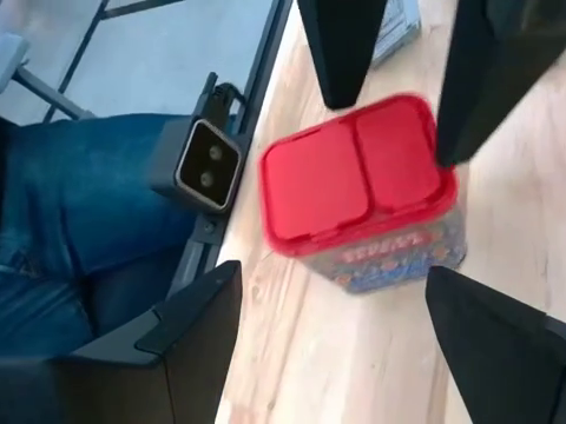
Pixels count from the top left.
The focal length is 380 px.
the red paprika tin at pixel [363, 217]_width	6.2 cm
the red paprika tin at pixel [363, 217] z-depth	11.9 cm
